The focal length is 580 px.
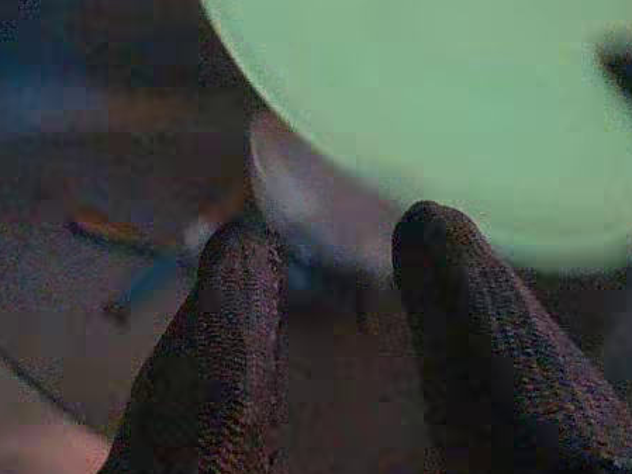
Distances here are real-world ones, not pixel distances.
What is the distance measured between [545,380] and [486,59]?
188 millimetres

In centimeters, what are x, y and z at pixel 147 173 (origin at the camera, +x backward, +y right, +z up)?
(-42.9, -12.9, 4.8)

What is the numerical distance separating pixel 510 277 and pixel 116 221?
1.165 feet

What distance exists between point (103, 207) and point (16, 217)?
0.059 meters

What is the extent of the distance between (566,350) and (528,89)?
0.597ft

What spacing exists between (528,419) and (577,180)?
0.171m

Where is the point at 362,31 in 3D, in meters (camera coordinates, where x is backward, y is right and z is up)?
(-0.208, 0.017, 0.076)

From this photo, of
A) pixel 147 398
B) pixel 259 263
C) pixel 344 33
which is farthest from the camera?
pixel 344 33

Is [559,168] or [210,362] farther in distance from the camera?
[559,168]

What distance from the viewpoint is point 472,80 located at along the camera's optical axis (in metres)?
0.216

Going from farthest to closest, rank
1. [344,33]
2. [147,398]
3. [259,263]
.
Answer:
[344,33] → [259,263] → [147,398]

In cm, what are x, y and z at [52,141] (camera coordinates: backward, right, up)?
(-38.9, -18.5, 6.7)

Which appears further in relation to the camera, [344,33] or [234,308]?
[344,33]

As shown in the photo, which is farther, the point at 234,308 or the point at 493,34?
the point at 493,34

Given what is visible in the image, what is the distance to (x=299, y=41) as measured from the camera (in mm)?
193

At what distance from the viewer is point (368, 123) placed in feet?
0.612

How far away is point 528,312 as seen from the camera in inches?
2.79

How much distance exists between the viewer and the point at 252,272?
0.082m

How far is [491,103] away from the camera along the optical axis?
0.215 meters

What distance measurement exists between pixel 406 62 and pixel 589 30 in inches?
4.00

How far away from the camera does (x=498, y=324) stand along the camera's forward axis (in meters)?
0.069

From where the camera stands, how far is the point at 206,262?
0.085 m

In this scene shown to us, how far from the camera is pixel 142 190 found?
1.374 feet
